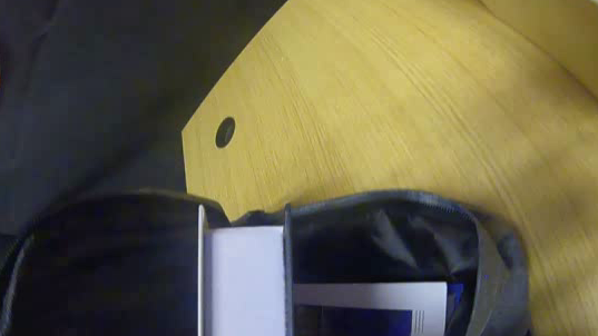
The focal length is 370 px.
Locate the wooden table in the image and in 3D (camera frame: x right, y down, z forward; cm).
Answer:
[463, 125], at (13.5, -4.7, 27.6)

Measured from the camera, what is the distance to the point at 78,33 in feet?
1.439

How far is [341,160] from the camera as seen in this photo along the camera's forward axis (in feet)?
1.213

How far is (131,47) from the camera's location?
0.502m

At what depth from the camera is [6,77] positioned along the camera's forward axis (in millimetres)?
425

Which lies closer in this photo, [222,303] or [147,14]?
[222,303]

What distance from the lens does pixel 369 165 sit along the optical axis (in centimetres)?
33.9

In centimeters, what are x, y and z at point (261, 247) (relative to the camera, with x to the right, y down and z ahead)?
(-1.4, 3.3, 12.9)

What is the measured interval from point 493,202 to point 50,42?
59.5cm

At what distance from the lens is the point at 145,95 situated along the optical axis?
0.602 m

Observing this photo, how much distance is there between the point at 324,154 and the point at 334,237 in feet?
0.467

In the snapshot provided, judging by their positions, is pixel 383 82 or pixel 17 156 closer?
pixel 383 82

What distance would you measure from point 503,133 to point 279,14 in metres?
0.451

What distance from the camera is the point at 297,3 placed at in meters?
0.529

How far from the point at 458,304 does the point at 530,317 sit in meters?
0.056

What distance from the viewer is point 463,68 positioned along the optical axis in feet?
0.941

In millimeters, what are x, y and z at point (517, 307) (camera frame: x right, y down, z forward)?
(140, 83, 175)

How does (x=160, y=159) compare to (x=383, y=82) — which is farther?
(x=160, y=159)
